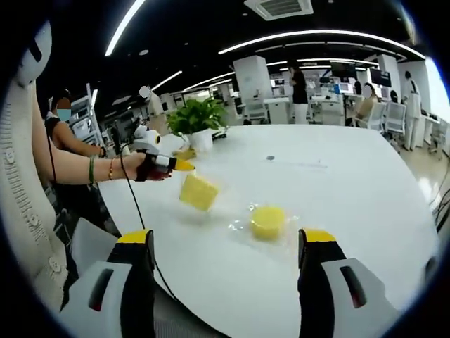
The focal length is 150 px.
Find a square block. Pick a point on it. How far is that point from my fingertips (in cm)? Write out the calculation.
Where the fingertips would meet: at (238, 227), depth ≈ 12.8 cm
Square block: at (199, 191), depth ≈ 36.6 cm
Ahead = object depth − fingertip depth = 36.6 − 12.8 = 23.8 cm
Right of the fingertips ≈ -7.8 cm
Down from the fingertips ≈ 0.8 cm
Distance = √(ahead² + right² + down²) = √(23.8² + (-7.8)² + 0.8²) = 25.1 cm
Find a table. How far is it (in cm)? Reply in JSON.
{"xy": [351, 183], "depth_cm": 34.0}
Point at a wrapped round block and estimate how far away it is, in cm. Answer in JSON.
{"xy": [267, 222], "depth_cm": 28.8}
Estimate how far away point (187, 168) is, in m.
0.368
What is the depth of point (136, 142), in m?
0.341
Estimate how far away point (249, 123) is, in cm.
371.9
